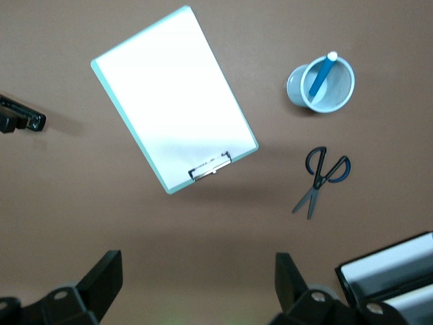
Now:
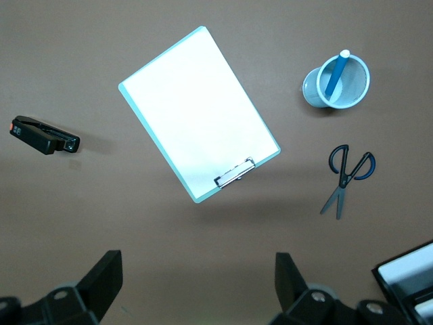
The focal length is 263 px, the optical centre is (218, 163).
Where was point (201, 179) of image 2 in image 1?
[175, 169]
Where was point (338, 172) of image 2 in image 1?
[314, 173]
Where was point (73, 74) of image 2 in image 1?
[39, 43]
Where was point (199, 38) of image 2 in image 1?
[183, 19]
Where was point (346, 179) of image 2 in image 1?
[320, 180]
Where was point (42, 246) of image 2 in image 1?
[1, 227]
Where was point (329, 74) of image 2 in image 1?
[315, 74]
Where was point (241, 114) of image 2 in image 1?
[222, 105]
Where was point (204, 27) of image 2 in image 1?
[189, 7]
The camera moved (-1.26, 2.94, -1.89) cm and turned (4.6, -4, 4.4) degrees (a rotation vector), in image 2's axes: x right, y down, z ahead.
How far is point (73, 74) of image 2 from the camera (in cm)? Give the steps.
Same point in image 1: (39, 43)
Lens distortion: small
With the camera's turn undone = (39, 43) rotated by (-4.6, 4, -4.4) degrees = (62, 84)
Shift in x = 62 − 73 = -11 px
Pixels from centre = 62 − 218 = -156 px
Depth = (focal length × move right − pixels from centre × move ahead) / shift = (263 × (-1.26) − (-156) × (-1.89)) / (-11) = (-331.38 − 294.84) / (-11) = -626.22 / (-11) = 56.9 cm
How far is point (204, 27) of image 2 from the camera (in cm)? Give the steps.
Same point in image 1: (189, 7)
Lens distortion: small
With the camera's turn undone = (189, 7) rotated by (-4.6, 4, -4.4) degrees = (198, 37)
Shift in y = 37 − 27 = 10 px
Pixels from centre = 37 − 163 = -126 px
Depth = (focal length × move down − pixels from centre × move ahead) / shift = (263 × 2.94 − (-126) × (-1.89)) / 10 = (773.22 − 238.14) / 10 = 535.08 / 10 = 53.5 cm
